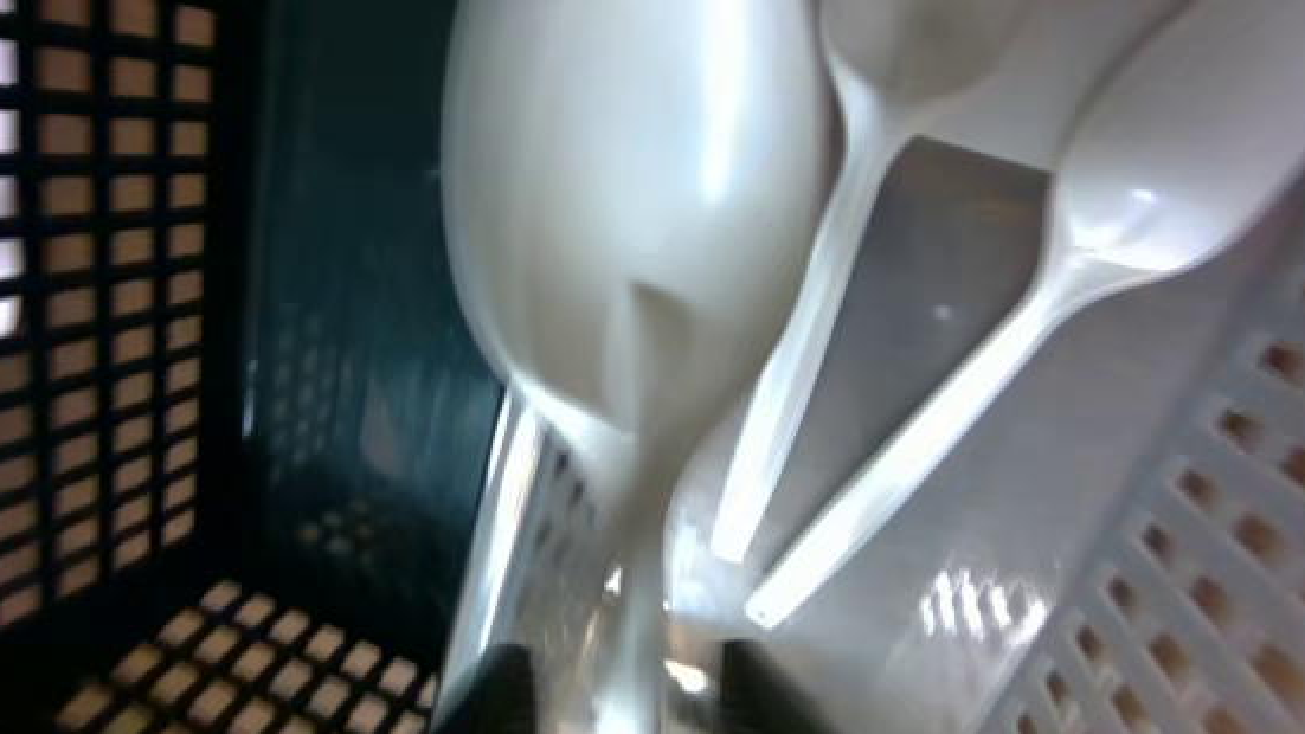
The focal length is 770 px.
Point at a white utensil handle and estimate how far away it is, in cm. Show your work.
Pixel: (882, 486)
Opposite edges: (758, 622), (1050, 301)
Apparent size = sqrt((1050 - 758)**2 + (622 - 301)**2) = 434 px
Actual size ~ 10.3 cm
Depth = focal length * actual size / apparent size = 770 * 10.3 / 434 = 18.3 cm
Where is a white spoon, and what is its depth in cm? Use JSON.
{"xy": [1206, 121], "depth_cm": 14.1}
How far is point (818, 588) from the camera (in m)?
0.195
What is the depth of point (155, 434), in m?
0.199
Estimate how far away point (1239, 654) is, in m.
0.129
